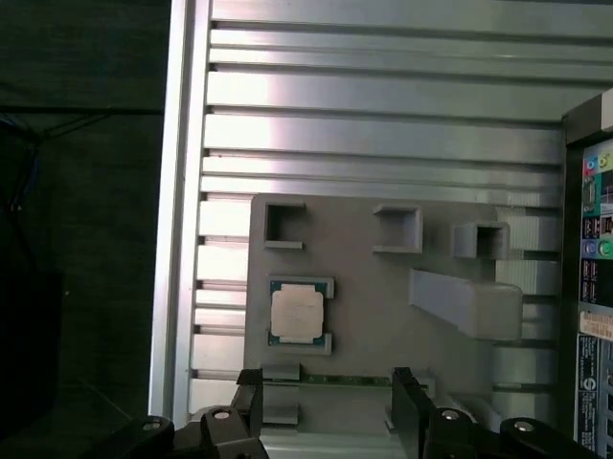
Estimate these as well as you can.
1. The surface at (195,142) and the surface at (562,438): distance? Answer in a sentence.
The direct distance between the surface at (195,142) and the surface at (562,438) works out to 32.7 cm.
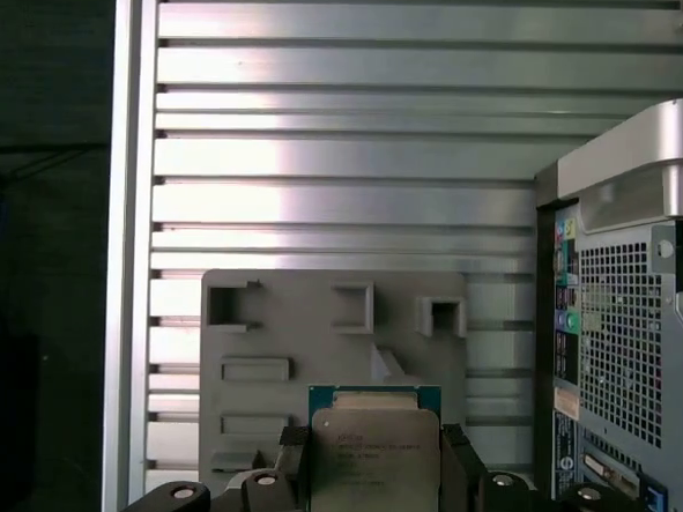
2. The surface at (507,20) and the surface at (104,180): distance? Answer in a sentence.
The direct distance between the surface at (507,20) and the surface at (104,180) works out to 117.1 cm.
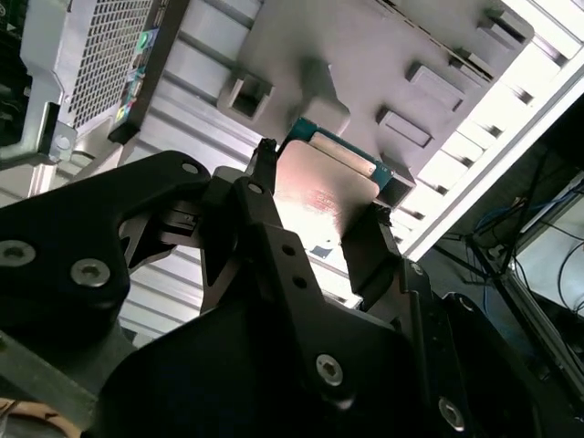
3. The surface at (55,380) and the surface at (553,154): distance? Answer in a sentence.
The direct distance between the surface at (55,380) and the surface at (553,154) works out to 154.4 cm.
